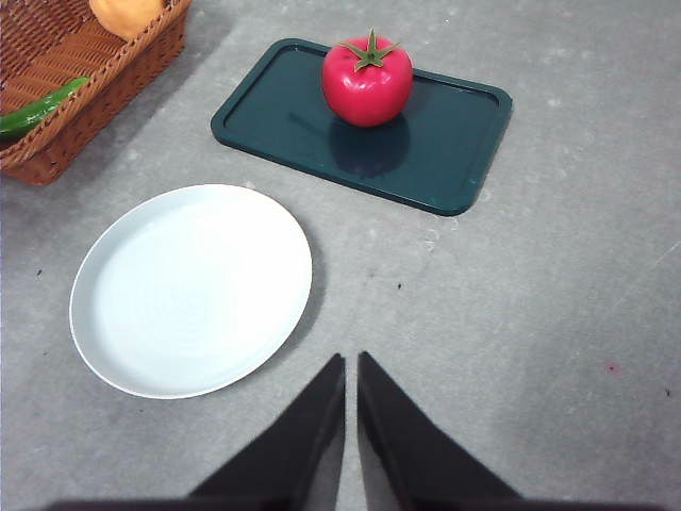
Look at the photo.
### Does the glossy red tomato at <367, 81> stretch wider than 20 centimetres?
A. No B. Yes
A. No

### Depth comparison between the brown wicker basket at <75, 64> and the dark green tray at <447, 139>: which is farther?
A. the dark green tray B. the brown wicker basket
B. the brown wicker basket

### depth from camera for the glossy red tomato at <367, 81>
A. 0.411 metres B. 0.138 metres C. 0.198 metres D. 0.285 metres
A. 0.411 metres

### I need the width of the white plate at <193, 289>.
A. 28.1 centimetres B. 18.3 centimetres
B. 18.3 centimetres

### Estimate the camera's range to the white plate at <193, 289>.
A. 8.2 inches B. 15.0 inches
B. 15.0 inches

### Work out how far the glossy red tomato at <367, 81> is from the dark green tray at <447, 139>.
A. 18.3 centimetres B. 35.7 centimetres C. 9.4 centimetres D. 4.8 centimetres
C. 9.4 centimetres

